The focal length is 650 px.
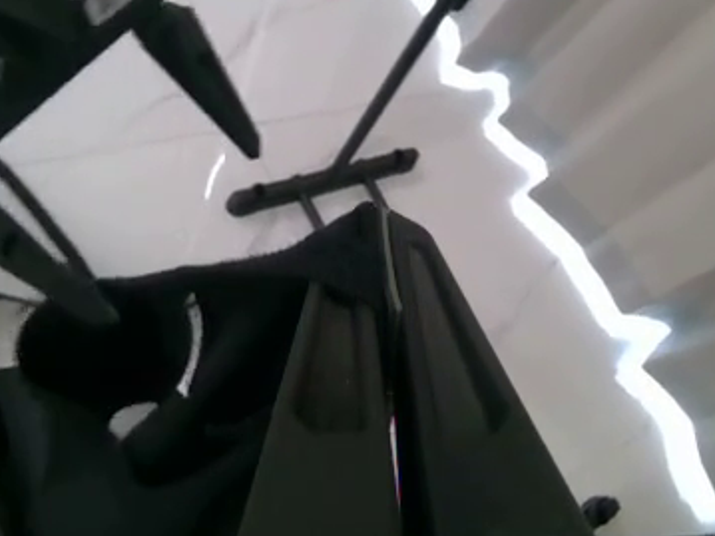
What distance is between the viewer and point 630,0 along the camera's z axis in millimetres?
1137

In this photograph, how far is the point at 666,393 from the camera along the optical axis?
1.266 metres

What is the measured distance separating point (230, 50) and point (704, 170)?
891mm

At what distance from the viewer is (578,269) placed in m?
1.336

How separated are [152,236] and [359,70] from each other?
59.0 centimetres

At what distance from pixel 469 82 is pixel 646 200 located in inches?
18.42

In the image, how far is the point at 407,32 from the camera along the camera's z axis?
1445 mm

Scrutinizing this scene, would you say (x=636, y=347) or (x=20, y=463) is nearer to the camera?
(x=20, y=463)

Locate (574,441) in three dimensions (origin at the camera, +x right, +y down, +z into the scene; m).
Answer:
(0.385, 0.308, 1.179)

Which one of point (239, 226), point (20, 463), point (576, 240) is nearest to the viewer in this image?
point (20, 463)

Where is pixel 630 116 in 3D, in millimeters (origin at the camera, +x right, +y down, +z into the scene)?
(489, -274, 1173)

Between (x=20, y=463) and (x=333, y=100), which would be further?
(x=333, y=100)

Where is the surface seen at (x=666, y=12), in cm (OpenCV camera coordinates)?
(52.3, -43.4, 110.2)

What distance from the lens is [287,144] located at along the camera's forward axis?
1208 mm

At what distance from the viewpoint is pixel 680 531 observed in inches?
46.25

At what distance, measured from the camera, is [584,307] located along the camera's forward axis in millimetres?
1314

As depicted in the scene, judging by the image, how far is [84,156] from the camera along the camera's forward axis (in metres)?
1.042

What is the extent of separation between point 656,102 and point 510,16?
36.4cm

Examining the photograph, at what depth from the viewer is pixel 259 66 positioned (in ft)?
4.135

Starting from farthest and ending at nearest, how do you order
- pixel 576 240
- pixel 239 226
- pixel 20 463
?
pixel 576 240 → pixel 239 226 → pixel 20 463

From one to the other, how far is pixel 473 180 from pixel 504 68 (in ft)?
0.918

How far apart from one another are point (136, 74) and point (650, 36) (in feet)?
3.017
